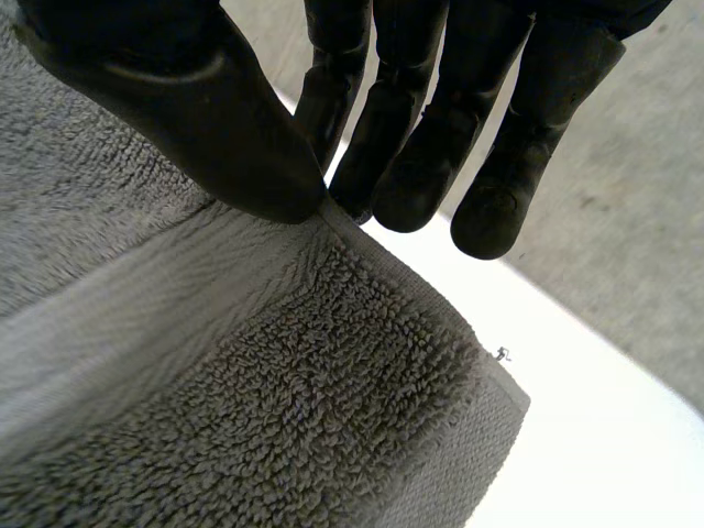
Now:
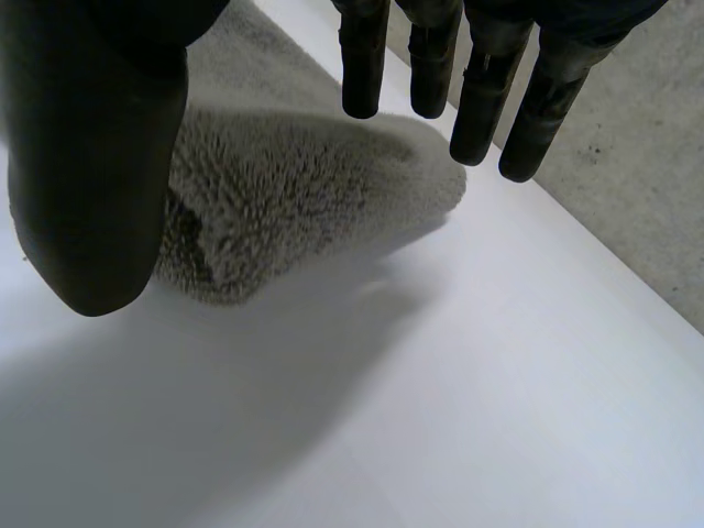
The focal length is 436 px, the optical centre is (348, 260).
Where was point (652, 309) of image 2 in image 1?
[494, 280]
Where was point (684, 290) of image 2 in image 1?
[531, 256]
